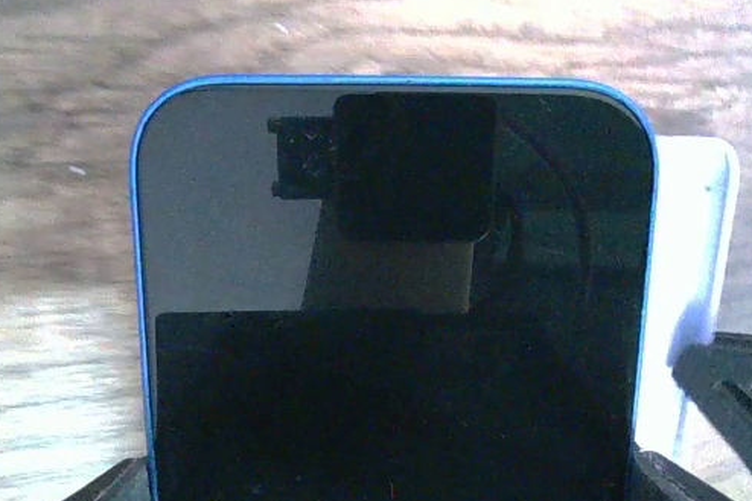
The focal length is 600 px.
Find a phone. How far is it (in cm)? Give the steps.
Pixel: (391, 268)
Endpoints: (142, 354), (640, 354)
Span in pixels = 640 - 142 = 498 px
Physical span ≈ 7.1 cm
Distance from the camera = focal length × physical span / span in pixels = 600 × 7.1 / 498 = 8.6 cm
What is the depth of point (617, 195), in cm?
8.0
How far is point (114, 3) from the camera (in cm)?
11.7
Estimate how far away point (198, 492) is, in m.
0.086
